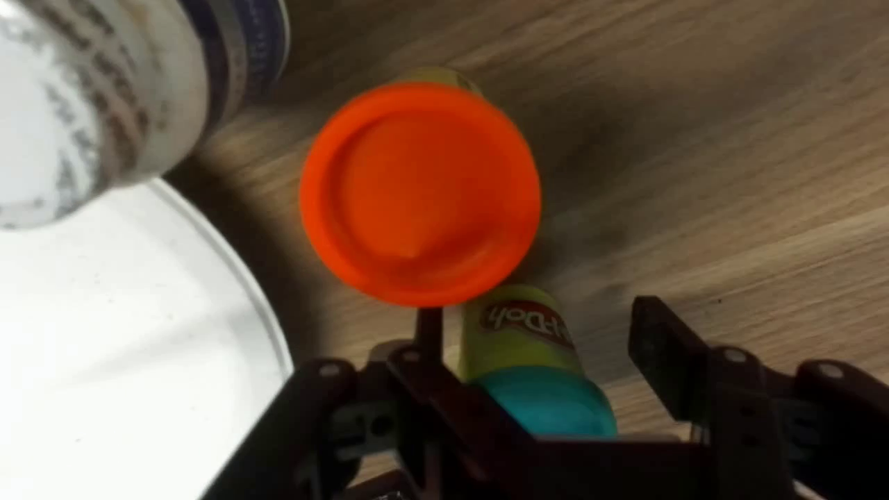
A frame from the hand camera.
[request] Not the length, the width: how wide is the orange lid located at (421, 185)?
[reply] ~49 millimeters
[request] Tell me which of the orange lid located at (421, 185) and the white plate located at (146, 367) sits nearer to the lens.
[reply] the orange lid
